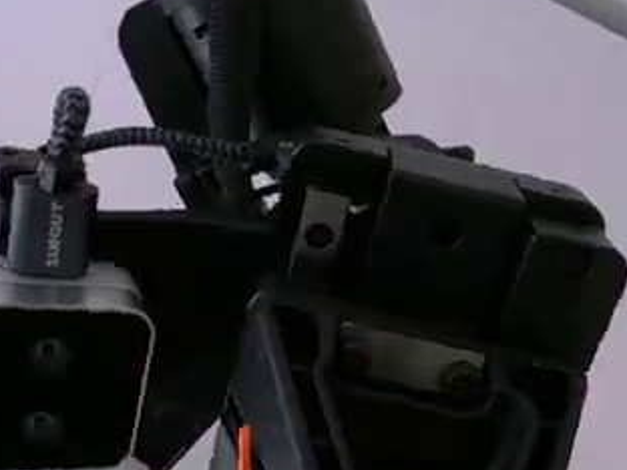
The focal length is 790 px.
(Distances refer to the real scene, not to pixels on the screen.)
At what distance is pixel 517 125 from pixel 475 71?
0.243 feet

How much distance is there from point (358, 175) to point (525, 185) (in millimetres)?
33

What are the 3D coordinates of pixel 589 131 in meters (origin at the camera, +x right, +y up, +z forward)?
(0.296, 0.111, 0.882)

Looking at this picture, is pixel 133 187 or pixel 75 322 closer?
pixel 75 322

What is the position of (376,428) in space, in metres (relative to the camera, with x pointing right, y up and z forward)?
(0.011, -0.035, 0.144)

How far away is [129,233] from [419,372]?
0.223ft

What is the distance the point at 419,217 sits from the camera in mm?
153

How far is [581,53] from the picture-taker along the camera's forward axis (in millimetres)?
875

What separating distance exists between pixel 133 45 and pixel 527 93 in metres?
0.712

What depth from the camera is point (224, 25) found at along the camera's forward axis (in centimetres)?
20.9

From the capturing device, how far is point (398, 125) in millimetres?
865

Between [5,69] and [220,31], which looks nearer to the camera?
[220,31]

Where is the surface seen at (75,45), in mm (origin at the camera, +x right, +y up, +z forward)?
(-252, 201, 825)

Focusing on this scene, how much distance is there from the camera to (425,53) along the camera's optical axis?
860 millimetres

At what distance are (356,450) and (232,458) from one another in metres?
0.026

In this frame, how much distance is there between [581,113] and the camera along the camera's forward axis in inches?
34.64

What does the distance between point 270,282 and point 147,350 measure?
0.030m

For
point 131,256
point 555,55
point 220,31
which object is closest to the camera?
point 131,256

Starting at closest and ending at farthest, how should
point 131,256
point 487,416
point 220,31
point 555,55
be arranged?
1. point 487,416
2. point 131,256
3. point 220,31
4. point 555,55

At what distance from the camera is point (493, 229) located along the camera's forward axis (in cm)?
15.4

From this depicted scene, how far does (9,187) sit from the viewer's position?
164mm

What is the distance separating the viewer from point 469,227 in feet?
0.504

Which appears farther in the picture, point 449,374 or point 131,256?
point 131,256
